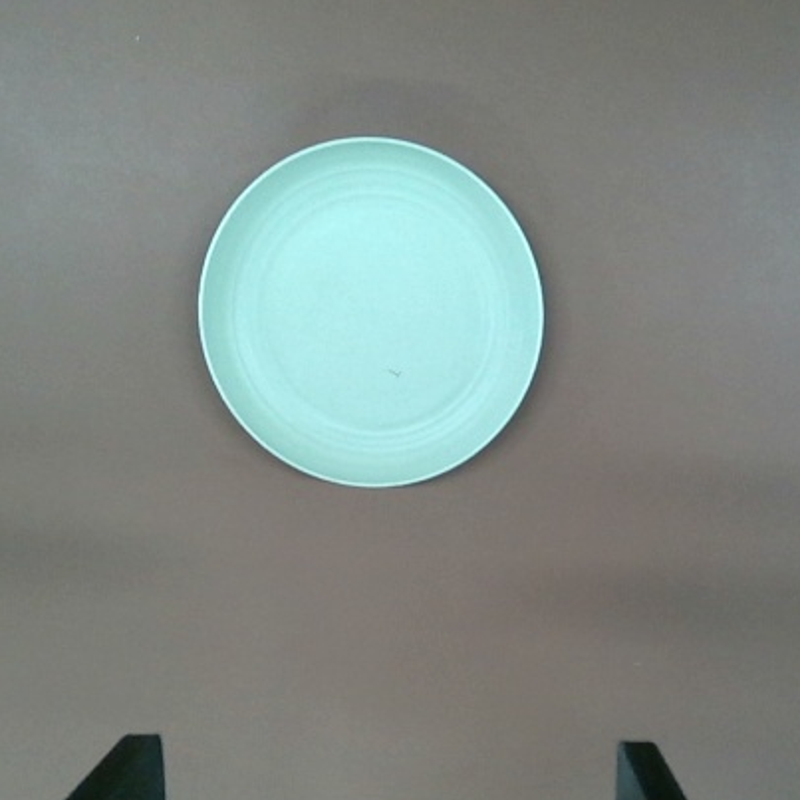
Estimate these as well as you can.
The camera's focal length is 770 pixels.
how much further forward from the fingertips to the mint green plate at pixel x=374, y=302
378 mm ahead.
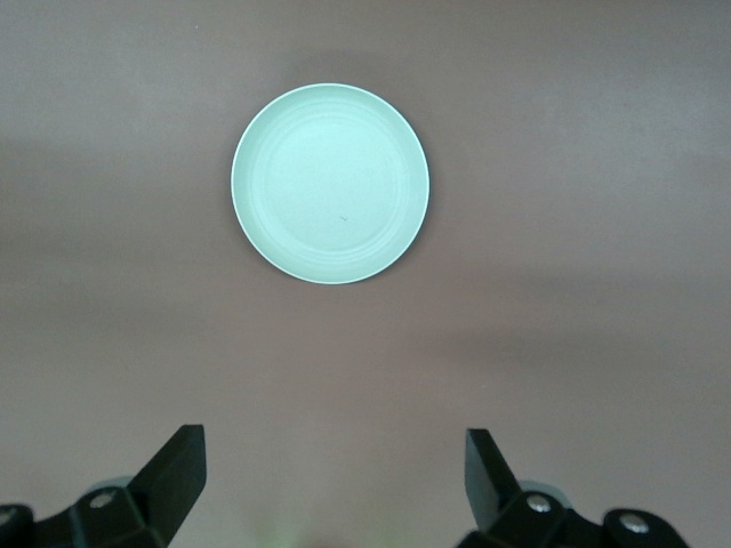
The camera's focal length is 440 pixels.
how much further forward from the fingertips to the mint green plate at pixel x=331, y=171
378 mm ahead.
